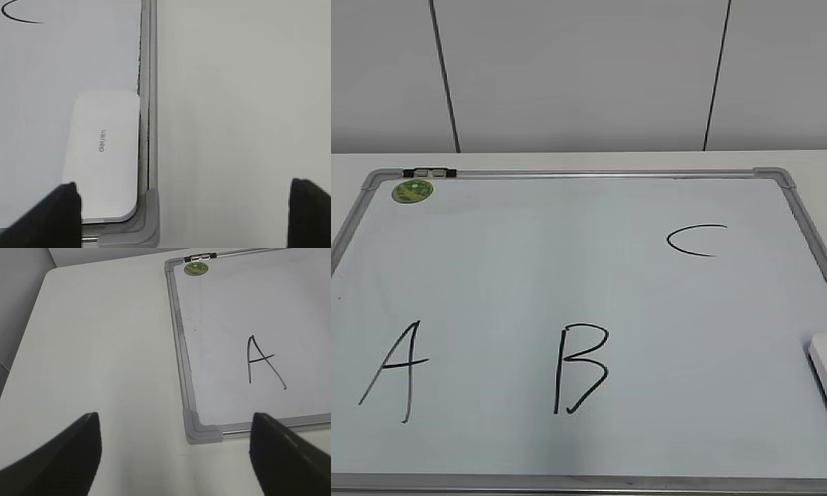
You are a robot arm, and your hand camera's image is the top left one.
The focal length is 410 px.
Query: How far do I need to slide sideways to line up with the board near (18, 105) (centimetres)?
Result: Approximately 16.1 cm left.
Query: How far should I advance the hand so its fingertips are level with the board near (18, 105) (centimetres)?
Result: Something like 29.1 cm.
